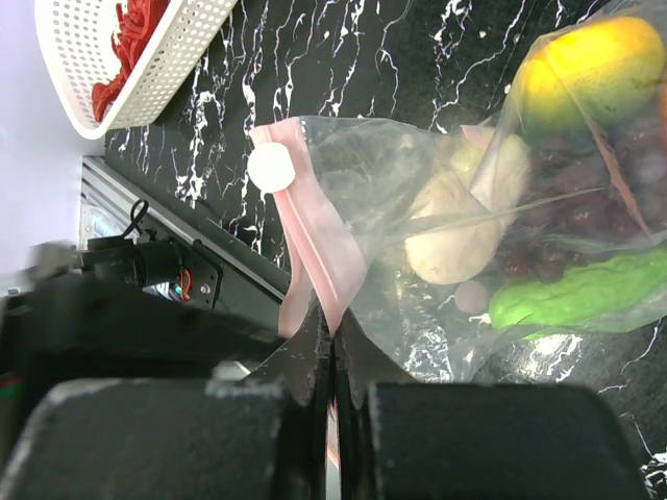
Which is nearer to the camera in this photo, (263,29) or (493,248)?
(493,248)

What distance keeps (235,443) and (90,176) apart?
842 mm

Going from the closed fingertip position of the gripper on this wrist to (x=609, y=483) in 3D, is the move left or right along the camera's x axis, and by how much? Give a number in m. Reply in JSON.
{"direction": "right", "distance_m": 0.022}

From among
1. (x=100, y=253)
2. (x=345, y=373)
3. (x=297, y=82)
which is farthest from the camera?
(x=100, y=253)

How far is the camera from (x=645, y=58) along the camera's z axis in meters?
0.239

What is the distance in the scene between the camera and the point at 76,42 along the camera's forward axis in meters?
0.589

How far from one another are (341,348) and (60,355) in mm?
84

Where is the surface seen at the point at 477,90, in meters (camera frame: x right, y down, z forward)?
(0.113, -0.133, 0.328)

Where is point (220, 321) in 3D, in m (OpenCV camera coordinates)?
(-0.044, 0.025, 0.153)

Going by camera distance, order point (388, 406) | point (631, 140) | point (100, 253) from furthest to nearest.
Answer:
point (100, 253), point (631, 140), point (388, 406)

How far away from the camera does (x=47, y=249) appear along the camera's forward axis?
13.5 cm

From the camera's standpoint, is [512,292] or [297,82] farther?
[297,82]

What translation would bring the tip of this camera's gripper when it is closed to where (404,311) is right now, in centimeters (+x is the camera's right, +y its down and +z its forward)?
(4.8, 2.0, 13.1)

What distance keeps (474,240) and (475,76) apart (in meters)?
0.147

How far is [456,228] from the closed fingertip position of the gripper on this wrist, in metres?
0.145

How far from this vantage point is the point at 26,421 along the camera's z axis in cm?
11.3

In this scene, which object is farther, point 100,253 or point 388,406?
point 100,253

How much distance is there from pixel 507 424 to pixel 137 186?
717 millimetres

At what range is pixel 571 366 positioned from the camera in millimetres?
323

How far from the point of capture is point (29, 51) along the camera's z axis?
59.8 centimetres

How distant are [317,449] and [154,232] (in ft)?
2.079

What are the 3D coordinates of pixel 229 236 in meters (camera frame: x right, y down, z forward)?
(-0.142, -0.023, 0.538)

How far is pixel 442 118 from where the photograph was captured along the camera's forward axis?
1.142ft

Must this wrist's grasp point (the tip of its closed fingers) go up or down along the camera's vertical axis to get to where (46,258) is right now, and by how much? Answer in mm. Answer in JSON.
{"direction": "up", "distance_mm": 18}

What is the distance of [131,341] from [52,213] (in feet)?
2.541

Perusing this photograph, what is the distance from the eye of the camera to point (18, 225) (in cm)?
70.7

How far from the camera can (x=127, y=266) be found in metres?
0.514
